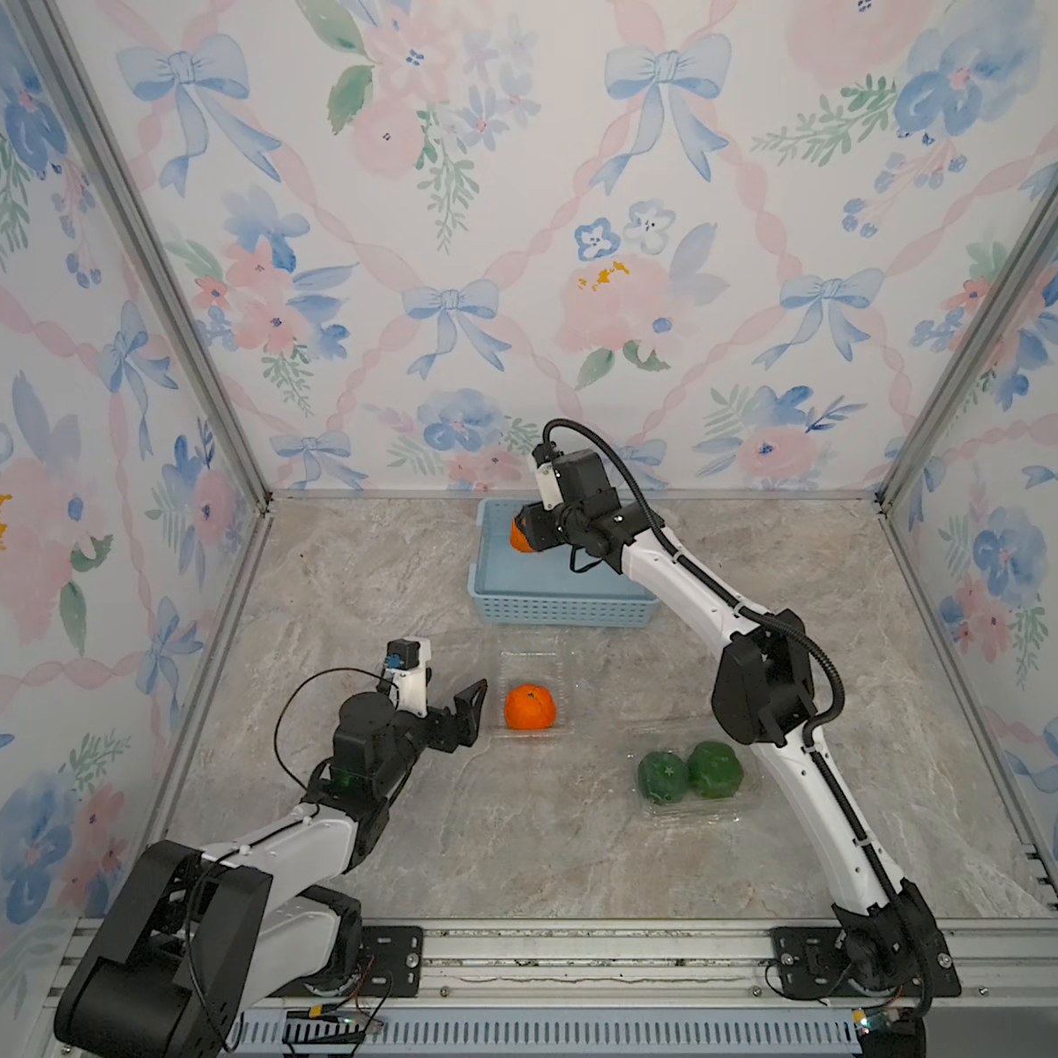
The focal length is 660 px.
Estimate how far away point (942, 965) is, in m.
0.761
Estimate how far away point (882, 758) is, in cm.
91.3
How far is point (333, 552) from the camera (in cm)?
114.9
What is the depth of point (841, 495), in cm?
126.3
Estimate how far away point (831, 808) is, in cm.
67.1
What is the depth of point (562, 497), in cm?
86.3
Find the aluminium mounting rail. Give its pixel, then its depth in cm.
(985, 1001), 74.3 cm
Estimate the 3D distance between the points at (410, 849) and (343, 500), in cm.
65.0
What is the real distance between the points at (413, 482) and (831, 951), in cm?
96.4
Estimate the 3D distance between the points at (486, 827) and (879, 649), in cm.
65.8
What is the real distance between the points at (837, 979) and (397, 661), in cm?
61.4
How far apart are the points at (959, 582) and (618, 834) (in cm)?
70.0
